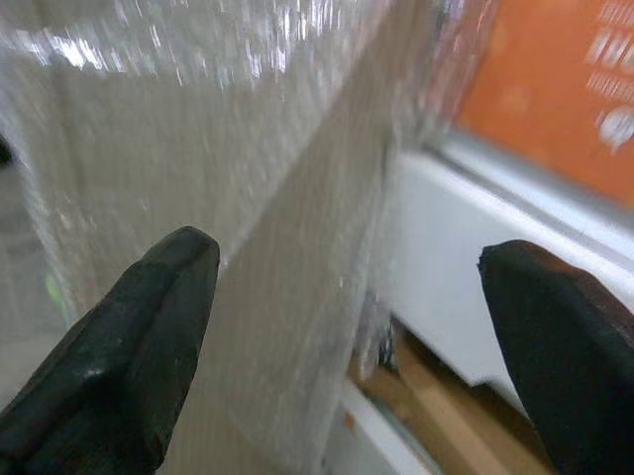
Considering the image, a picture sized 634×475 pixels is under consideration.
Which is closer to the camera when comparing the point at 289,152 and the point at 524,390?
the point at 524,390

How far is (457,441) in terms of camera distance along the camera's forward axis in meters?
0.38

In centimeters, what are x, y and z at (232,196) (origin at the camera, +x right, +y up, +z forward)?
(-4.3, 2.0, 20.7)

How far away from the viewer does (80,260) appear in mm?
210

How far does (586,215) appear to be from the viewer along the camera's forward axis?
240 millimetres

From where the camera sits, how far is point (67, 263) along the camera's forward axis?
0.684 ft

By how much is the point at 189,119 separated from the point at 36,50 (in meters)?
0.06

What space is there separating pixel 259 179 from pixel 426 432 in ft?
1.07

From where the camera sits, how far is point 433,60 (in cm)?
24.2

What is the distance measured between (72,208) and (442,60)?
22.1 centimetres

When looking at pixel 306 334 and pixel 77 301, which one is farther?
pixel 306 334

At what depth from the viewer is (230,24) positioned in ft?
0.54

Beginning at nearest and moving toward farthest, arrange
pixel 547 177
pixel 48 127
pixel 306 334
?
pixel 48 127 < pixel 547 177 < pixel 306 334

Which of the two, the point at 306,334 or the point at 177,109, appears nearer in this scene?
the point at 177,109

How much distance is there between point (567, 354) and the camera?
2.72 inches

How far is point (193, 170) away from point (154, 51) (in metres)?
0.05

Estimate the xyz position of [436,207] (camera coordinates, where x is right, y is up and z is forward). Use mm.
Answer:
(86, 20, 291)

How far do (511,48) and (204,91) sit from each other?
0.616 feet

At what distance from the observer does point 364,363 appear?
1.216 feet

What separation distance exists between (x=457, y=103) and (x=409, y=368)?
0.26 m

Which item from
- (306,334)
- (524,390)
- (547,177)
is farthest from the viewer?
(306,334)

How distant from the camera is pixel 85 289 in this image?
0.22m

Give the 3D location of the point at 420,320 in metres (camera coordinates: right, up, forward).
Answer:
(0.085, -0.070, 0.334)
